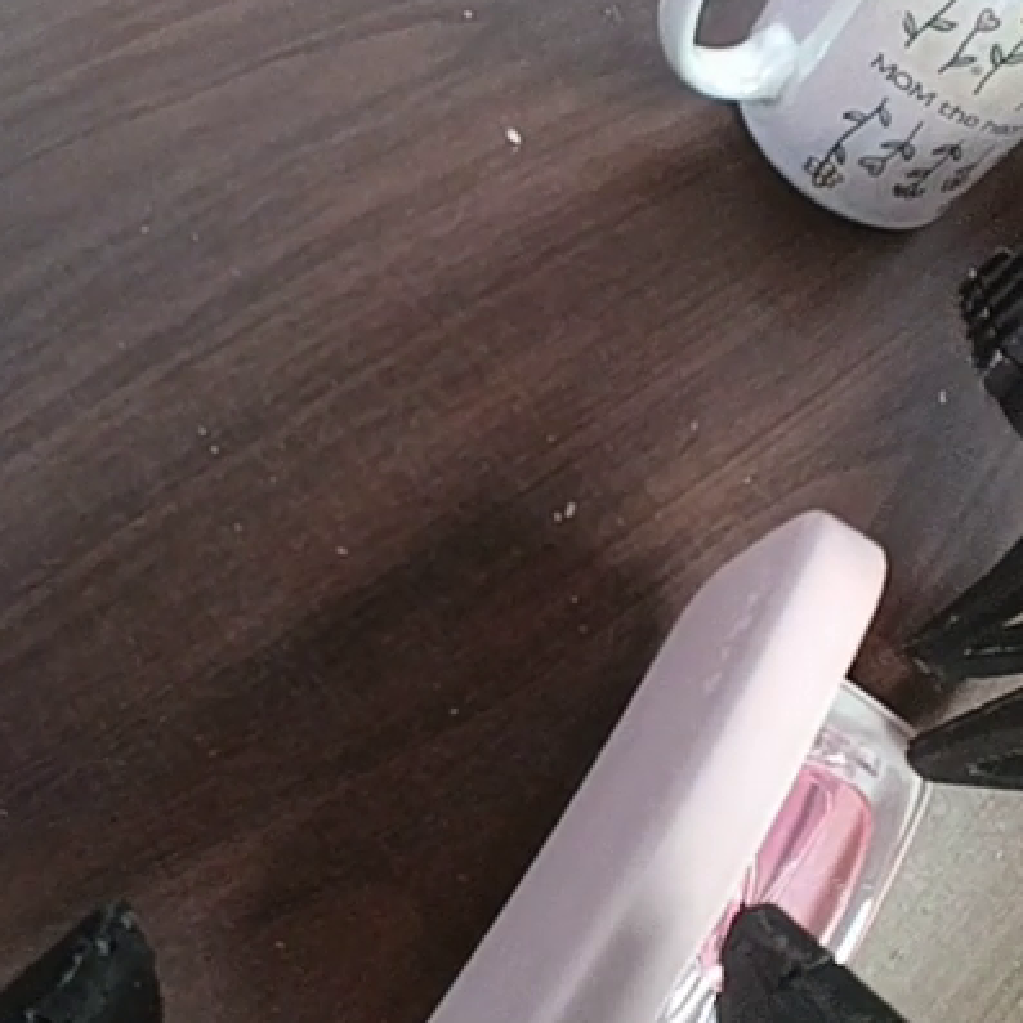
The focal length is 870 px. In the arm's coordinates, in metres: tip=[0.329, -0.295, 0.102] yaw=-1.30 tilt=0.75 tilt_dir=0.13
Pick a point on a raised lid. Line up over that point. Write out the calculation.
Raised lid: at (666, 843)
Where the gripper would land: (383, 878)
Gap right in the image ≈ 0.031 m
Gap up in the image ≈ 0.012 m
Image right, in the arm's axes = (cos(yaw), sin(yaw)) = (cos(-1.30), sin(-1.30)) = (0.267, -0.964)
Image up, in the arm's axes = (-sin(yaw), cos(yaw)) = (0.964, 0.267)
Move = gap right · image right + gap up · image up = 0.031 · (0.267, -0.964) + 0.012 · (0.964, 0.267) = (0.020, -0.027) m
New position = tip + move = (0.329, -0.295) + (0.020, -0.027) = (0.349, -0.322) m
Length of the move = √(0.020² + (-0.027)²) = 0.034 m
Lined up already (within 0.02 m)? 0.034 ≥ 0.02, so no
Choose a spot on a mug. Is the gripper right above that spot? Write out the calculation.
Mug: at (923, 45)
Where the gripper would land: (383, 878)
Gap right in the image ≈ 0.123 m
Gap up in the image ≈ 0.185 m
Image right, in the arm's axes = (cos(yaw), sin(yaw)) = (cos(-1.30), sin(-1.30)) = (0.267, -0.964)
Image up, in the arm's axes = (-sin(yaw), cos(yaw)) = (0.964, 0.267)
Move = gap right · image right + gap up · image up = 0.123 · (0.267, -0.964) + 0.185 · (0.964, 0.267) = (0.211, -0.069) m
New position = tip + move = (0.329, -0.295) + (0.211, -0.069) = (0.540, -0.364) m
Length of the move = √(0.211² + (-0.069)²) = 0.222 m
Lined up (within 0.02 m)? 0.222 ≥ 0.02, so no
